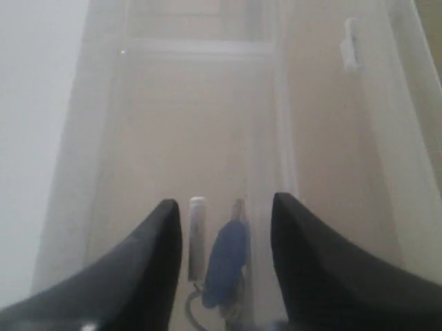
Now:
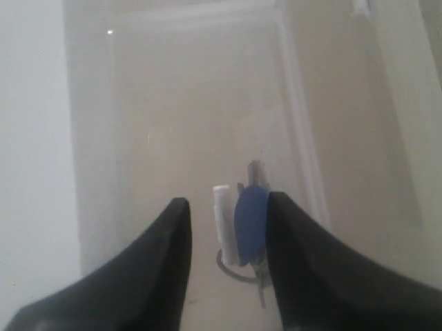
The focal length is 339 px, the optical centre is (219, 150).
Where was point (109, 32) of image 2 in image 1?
[122, 51]
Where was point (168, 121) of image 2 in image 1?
[161, 137]
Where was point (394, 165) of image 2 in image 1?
[382, 215]
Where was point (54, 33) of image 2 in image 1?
[73, 45]
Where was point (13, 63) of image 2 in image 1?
[28, 63]
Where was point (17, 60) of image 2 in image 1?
[33, 62]
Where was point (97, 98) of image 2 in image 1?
[98, 104]
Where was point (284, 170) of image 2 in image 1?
[269, 202]
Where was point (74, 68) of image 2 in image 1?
[83, 76]
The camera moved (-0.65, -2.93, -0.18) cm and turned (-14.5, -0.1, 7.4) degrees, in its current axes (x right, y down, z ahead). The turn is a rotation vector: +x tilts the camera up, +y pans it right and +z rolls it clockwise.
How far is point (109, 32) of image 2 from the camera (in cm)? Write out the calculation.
Same point in image 1: (122, 51)
Lens distortion: small
Without the rotation = (122, 51) rotated by (14.5, 0.1, -7.4) degrees = (93, -36)
Disparity in y = -36 - 32 = -68 px
Pixels from centre = -36 - 150 = -186 px
Depth = (focal length * move down - pixels from centre * move ahead) / disparity = (339 * (-2.93) - (-186) * (-0.18)) / (-68) = (-993.27 - 33.48) / (-68) = -1026.75 / (-68) = 15.1 cm
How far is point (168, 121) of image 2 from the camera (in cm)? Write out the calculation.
Same point in image 1: (161, 137)
Lens distortion: small
Without the rotation = (161, 137) rotated by (14.5, 0.1, -7.4) degrees = (152, 57)
Disparity in y = 57 - 121 = -64 px
Pixels from centre = 57 - 150 = -93 px
Depth = (focal length * move down - pixels from centre * move ahead) / disparity = (339 * (-2.93) - (-93) * (-0.18)) / (-64) = (-993.27 - 16.74) / (-64) = -1010.01 / (-64) = 15.8 cm
